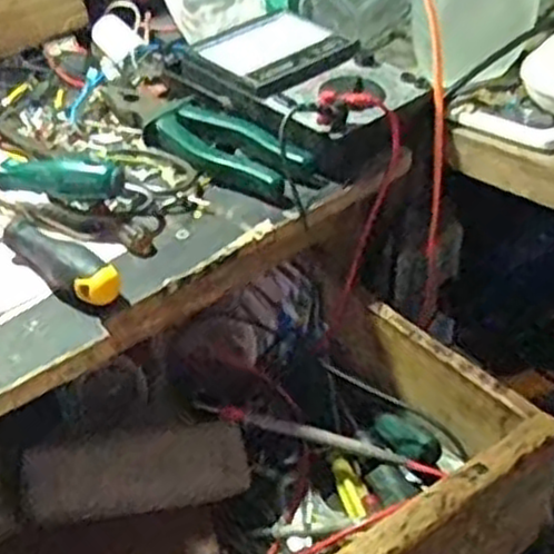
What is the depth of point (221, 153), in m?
0.625
